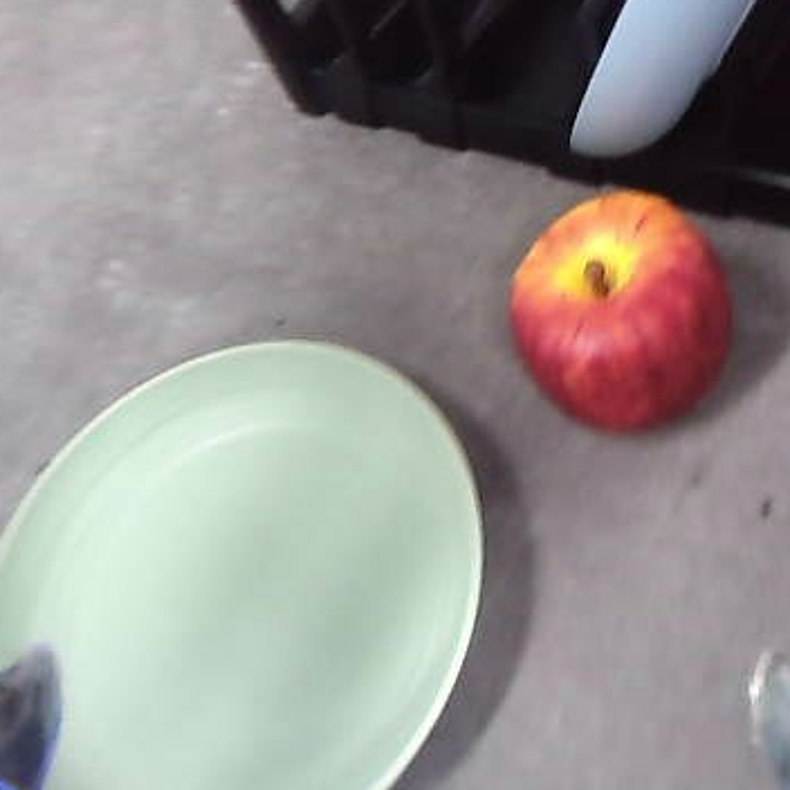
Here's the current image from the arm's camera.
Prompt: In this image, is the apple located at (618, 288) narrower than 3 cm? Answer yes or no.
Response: no

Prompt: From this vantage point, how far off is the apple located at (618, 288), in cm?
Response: Close to 31.2 cm.

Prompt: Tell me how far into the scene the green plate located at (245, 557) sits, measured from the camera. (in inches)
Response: Looks like 15.3 in.

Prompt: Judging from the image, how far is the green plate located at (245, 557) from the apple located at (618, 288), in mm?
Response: Roughly 174 mm in a straight line.

